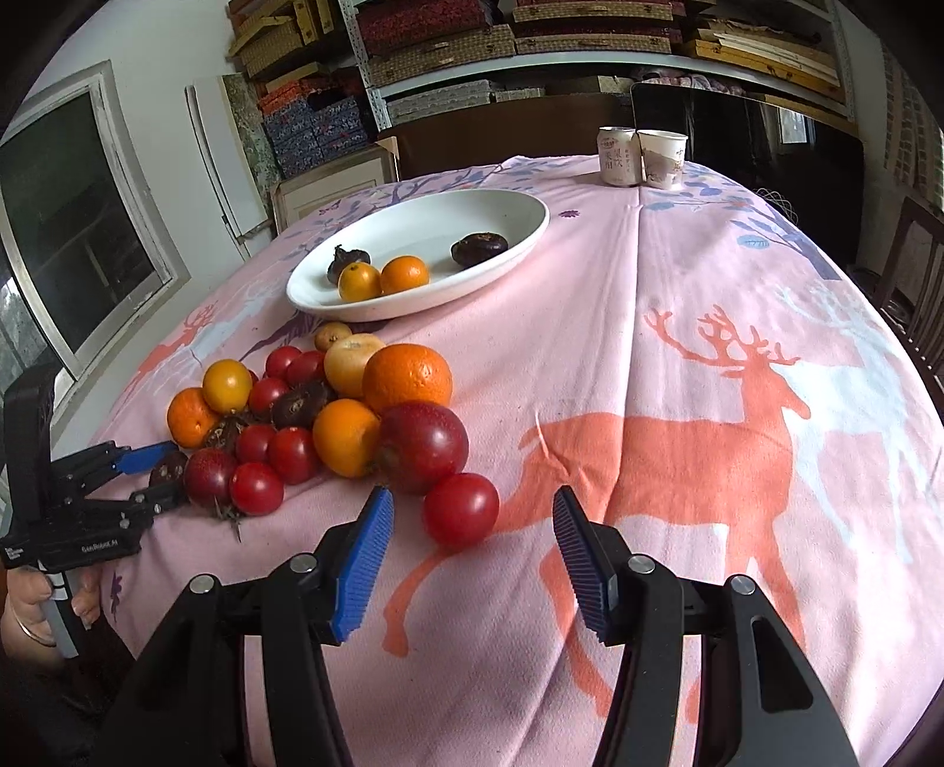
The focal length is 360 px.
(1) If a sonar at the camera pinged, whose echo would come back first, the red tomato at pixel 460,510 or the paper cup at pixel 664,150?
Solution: the red tomato
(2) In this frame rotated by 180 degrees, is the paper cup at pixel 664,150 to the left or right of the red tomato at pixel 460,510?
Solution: left
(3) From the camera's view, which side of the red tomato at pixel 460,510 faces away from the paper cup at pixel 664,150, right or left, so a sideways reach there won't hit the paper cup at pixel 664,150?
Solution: left
